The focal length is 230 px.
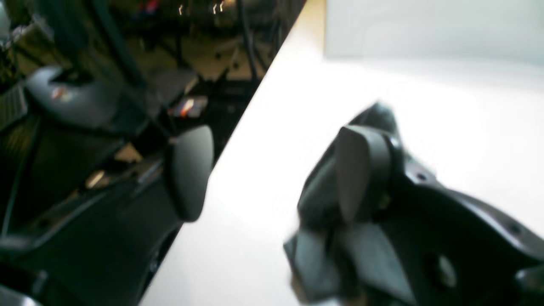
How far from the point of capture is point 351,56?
2.367 feet

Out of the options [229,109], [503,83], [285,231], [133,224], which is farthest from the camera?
[229,109]

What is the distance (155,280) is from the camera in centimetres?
35.1

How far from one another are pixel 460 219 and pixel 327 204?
0.259 meters

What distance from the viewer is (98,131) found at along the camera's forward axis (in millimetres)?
480

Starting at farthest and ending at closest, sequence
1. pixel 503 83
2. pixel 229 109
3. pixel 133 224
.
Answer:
pixel 229 109
pixel 503 83
pixel 133 224

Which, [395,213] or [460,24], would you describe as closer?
[395,213]

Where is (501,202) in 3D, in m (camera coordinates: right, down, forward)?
(0.337, 0.070, 0.340)

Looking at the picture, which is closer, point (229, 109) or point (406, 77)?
point (406, 77)

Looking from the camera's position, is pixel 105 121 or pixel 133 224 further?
pixel 105 121

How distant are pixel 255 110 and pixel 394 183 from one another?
1.908 ft

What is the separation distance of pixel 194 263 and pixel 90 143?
33.3 cm

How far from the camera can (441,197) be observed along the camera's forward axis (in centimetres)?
6.1

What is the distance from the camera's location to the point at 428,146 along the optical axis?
1.435 ft

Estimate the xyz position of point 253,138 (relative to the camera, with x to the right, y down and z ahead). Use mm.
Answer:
(-54, -39, 548)

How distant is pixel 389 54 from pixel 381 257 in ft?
2.056

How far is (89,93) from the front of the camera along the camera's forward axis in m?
0.599

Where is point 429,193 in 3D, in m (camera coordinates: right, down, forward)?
(0.043, 0.011, 0.064)

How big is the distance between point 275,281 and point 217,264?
0.094 m

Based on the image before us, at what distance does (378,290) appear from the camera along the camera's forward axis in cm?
23.7

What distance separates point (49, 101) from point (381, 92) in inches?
34.80

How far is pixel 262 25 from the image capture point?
92.7cm

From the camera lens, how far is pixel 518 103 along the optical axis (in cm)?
47.4
